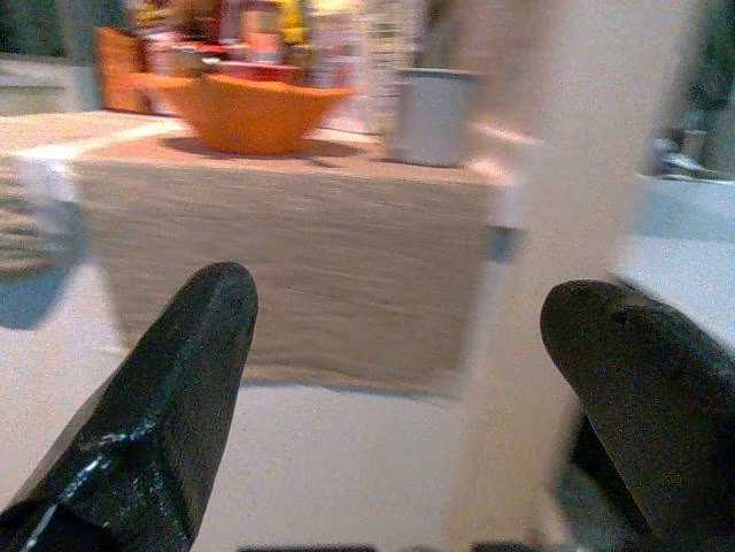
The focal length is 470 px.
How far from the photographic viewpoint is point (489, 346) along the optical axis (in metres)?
0.43

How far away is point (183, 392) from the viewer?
0.06 metres

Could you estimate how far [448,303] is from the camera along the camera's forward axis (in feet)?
1.35

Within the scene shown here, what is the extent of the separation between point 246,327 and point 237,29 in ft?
2.54

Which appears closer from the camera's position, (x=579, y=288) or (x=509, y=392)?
(x=579, y=288)

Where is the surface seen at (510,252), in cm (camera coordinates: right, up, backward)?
(11.9, 1.5, -39.3)

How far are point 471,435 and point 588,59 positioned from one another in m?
0.36

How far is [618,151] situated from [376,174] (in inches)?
7.42

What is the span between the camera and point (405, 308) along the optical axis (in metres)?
0.41

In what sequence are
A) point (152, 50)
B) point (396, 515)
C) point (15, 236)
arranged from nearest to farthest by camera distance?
point (15, 236), point (396, 515), point (152, 50)

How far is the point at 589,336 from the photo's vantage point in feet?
0.28

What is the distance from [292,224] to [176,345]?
1.026 ft

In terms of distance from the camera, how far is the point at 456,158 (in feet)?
1.41

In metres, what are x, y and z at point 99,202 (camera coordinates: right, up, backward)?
(-0.215, 0.053, -0.366)

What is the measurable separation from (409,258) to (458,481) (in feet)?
0.91

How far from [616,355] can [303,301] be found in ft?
1.13

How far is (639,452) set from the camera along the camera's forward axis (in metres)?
0.07

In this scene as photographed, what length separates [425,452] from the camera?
49.6 cm

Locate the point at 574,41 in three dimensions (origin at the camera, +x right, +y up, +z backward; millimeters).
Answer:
(145, 162, -328)

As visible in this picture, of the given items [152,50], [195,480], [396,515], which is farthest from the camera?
[152,50]

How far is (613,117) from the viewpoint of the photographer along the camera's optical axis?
348mm

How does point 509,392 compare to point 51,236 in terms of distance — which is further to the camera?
point 509,392

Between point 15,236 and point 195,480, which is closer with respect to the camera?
point 195,480
